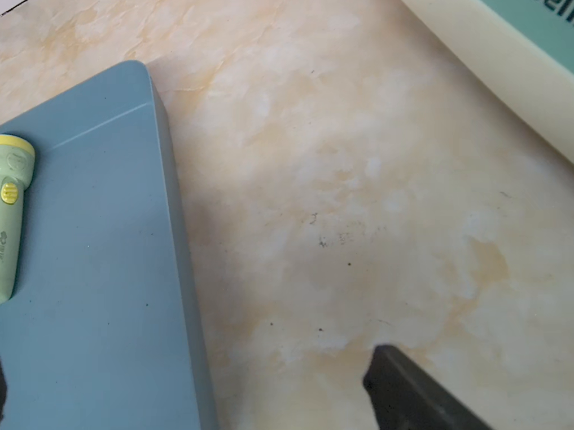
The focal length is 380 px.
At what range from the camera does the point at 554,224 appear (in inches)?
8.40

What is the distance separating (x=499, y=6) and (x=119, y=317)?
0.254m

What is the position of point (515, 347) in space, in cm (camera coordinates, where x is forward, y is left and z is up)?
(19.9, -9.1, -5.0)

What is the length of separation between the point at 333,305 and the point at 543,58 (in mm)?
139

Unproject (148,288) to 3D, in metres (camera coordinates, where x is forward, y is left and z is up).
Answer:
(0.235, 0.089, -0.044)

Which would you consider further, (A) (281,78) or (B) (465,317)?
(A) (281,78)

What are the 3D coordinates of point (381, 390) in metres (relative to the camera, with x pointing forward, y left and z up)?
(0.107, -0.021, -0.039)

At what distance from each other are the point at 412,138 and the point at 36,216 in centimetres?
27.7

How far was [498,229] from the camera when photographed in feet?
0.710

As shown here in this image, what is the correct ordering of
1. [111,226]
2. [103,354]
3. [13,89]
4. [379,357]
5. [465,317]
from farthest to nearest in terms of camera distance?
1. [13,89]
2. [111,226]
3. [103,354]
4. [465,317]
5. [379,357]

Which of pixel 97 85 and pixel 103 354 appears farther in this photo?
pixel 97 85

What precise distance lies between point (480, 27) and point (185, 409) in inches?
9.23

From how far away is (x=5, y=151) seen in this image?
0.256 metres

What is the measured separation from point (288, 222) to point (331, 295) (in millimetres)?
45

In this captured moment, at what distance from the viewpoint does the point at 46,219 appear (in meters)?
0.270

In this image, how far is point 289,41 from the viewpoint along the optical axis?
0.285 m

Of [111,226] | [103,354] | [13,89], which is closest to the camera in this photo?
[103,354]

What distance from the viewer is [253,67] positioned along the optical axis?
28.4cm

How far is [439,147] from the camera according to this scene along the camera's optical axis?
0.235 meters

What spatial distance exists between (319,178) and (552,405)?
131 millimetres

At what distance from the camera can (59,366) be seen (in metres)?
0.229

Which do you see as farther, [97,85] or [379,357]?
[97,85]

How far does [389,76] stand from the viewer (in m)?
0.258
